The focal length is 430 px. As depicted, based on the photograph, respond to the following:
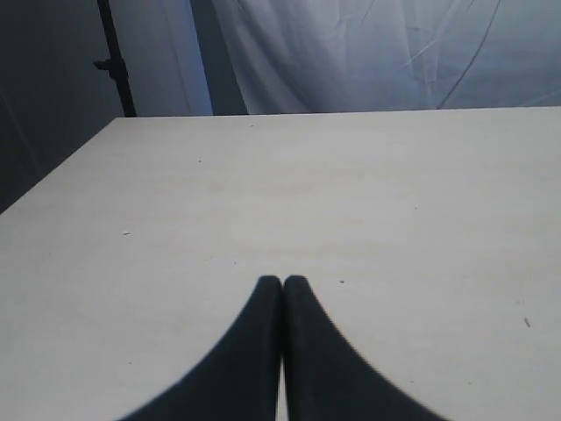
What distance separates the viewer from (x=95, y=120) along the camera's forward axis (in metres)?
1.23

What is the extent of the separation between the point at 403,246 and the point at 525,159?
23.0 cm

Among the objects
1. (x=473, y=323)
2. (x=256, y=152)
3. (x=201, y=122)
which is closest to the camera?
(x=473, y=323)

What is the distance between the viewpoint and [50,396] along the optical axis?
0.994ft

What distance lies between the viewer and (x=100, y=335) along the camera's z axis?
34.5cm

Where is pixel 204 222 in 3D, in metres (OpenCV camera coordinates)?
(-0.081, 0.034, 0.464)

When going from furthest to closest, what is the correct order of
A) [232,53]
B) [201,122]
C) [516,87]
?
[232,53] > [516,87] > [201,122]

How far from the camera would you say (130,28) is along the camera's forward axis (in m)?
1.03

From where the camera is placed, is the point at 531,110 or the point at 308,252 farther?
the point at 531,110

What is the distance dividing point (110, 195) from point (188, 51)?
61.3 centimetres

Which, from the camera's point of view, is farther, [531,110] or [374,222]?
[531,110]

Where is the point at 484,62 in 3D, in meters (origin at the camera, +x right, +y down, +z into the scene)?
(0.357, -0.224, 0.759)

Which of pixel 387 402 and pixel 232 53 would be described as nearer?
pixel 387 402

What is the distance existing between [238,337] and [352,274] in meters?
0.31

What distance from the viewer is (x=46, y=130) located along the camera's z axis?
4.295ft

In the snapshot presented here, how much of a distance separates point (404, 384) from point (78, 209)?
40.0 cm

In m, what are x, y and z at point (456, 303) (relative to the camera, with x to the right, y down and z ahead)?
(0.140, 0.089, 0.344)

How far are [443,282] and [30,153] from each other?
4.591ft

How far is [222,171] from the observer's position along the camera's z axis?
1.825 ft

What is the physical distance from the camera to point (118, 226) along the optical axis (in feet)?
1.54

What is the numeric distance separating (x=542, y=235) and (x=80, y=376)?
40.7 cm

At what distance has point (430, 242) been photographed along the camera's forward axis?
0.41m

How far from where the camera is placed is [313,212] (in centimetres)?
46.3
